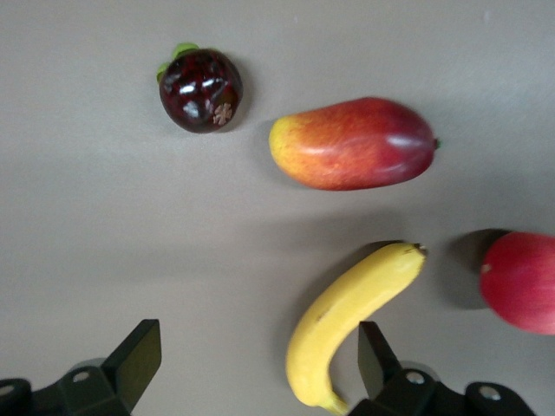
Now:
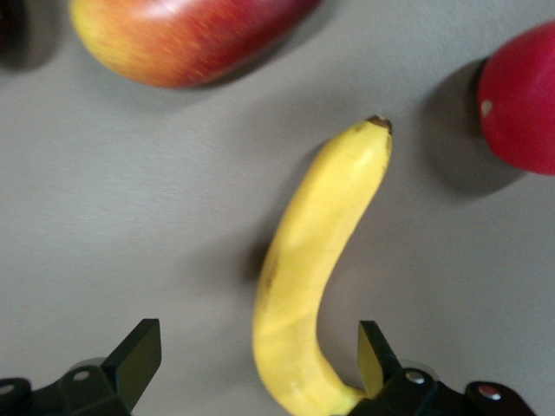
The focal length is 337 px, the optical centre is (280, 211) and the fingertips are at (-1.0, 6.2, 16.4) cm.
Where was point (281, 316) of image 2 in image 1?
[317, 339]
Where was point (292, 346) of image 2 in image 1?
[315, 358]
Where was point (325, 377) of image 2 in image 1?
[324, 382]
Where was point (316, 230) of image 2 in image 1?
[358, 299]
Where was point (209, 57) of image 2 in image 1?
[336, 184]
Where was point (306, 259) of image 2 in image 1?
[345, 313]
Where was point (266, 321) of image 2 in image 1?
[307, 340]
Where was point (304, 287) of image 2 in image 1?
[337, 328]
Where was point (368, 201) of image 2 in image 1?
[395, 294]
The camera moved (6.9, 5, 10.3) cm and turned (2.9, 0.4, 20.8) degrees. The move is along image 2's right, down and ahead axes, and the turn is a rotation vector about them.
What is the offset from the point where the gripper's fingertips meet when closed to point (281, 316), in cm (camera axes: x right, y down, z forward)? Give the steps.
Same point in image 1: (317, 339)
Lens distortion: small
Corrected for the turn = (317, 339) rotated by (-2.9, -0.4, -20.8) degrees = (362, 337)
Disparity in x = 362 - 281 = 81 px
Pixels from centre = 362 - 280 = 82 px
Depth = (focal length * move right - pixels from centre * move ahead) / disparity = (337 * 6.9 - 82 * 10.3) / 81 = (2325.3 - 844.6) / 81 = 1480.7 / 81 = 18.3 cm
Right of the camera = (x - centre x) * depth / focal length = (281 - 280) * 18.3 / 337 = 0.1 cm
Down from the camera = (y - centre y) * depth / focal length = (316 - 211) * 18.3 / 337 = 5.7 cm
From the fingertips = (right, down, depth) - fingertips = (0.1, 5.7, 18.3) - (-1.0, 6.2, 16.4) = (1.1, -0.5, 1.9) cm
Is that point where the fingertips would close? no
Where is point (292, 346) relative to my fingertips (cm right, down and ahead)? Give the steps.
Same point in image 1: (315, 358)
Lens distortion: small
Corrected for the turn = (315, 358) rotated by (-2.9, -0.4, -20.8) degrees = (367, 356)
Disparity in x = 367 - 292 = 75 px
Pixels from centre = 367 - 280 = 87 px
Depth = (focal length * move right - pixels from centre * move ahead) / disparity = (337 * 6.9 - 87 * 10.3) / 75 = (2325.3 - 896.1) / 75 = 1429.2 / 75 = 19.1 cm
Right of the camera = (x - centre x) * depth / focal length = (292 - 280) * 19.1 / 337 = 0.7 cm
Down from the camera = (y - centre y) * depth / focal length = (346 - 211) * 19.1 / 337 = 7.7 cm
From the fingertips = (right, down, depth) - fingertips = (0.7, 7.7, 19.1) - (-1.0, 6.2, 16.4) = (1.7, 1.5, 2.7) cm
Is that point where the fingertips would close? no
